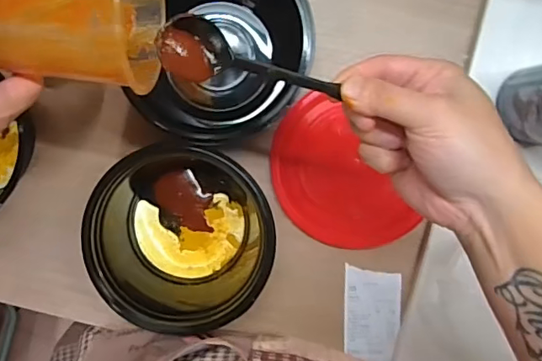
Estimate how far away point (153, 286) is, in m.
0.449
